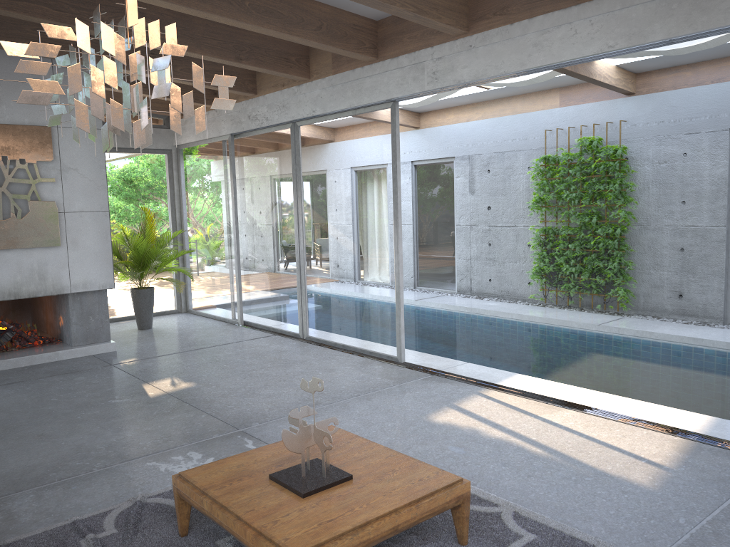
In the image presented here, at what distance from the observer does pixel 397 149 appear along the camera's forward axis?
6486mm

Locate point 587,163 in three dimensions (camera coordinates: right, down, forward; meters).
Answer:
(3.29, -1.63, 9.36)

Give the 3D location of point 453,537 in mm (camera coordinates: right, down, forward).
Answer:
(445, 1335, 3196)

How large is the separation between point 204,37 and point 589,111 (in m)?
5.68

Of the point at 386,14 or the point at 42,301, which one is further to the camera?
the point at 42,301

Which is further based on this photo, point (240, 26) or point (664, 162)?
point (664, 162)

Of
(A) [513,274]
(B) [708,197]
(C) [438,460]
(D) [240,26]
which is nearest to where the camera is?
(C) [438,460]

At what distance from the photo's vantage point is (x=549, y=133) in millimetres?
9794

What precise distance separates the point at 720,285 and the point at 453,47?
16.5 ft

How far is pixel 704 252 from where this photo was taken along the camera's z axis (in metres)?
8.21

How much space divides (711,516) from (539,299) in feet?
22.9

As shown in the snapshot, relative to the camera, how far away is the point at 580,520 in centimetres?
334

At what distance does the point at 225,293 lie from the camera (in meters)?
9.46

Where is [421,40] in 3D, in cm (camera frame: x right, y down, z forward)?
(53, -217, 586)

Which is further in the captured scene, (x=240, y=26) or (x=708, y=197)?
(x=708, y=197)

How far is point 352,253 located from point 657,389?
3.41 m

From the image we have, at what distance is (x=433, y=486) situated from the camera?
9.88 ft

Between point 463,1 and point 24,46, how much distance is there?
13.6ft

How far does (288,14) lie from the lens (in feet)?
18.5

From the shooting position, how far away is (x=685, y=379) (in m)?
6.02

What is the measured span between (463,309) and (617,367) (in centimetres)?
378

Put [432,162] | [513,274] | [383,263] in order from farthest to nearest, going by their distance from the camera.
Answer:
[432,162], [513,274], [383,263]

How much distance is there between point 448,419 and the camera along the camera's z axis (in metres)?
4.96
